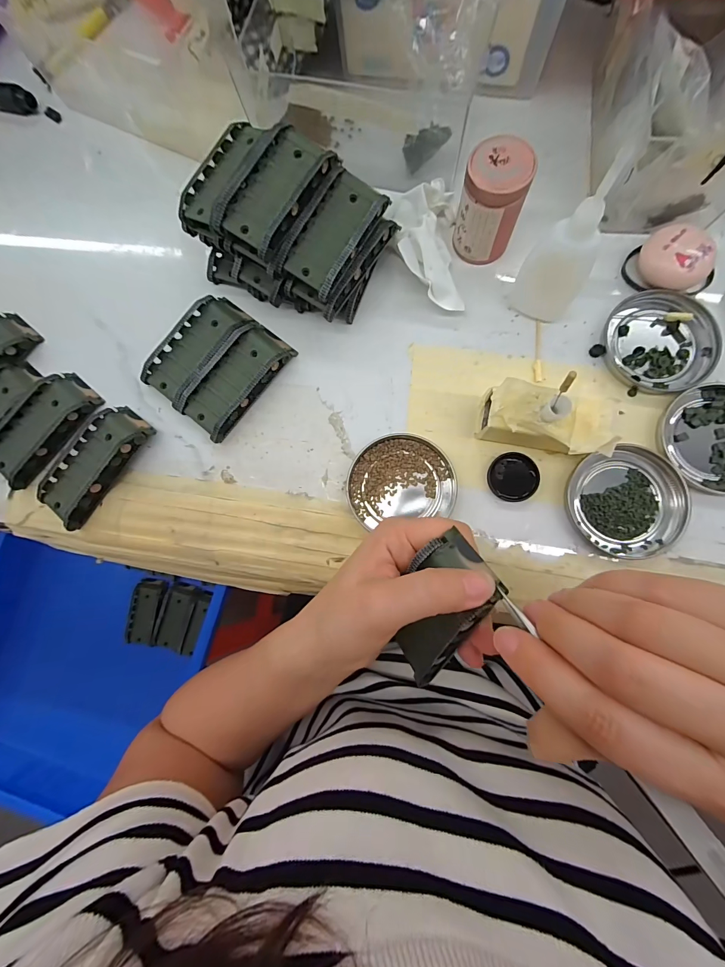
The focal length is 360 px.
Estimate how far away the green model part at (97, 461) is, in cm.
28.7
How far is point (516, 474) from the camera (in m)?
0.264
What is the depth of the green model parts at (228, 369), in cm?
29.3
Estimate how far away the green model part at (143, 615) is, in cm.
56.5
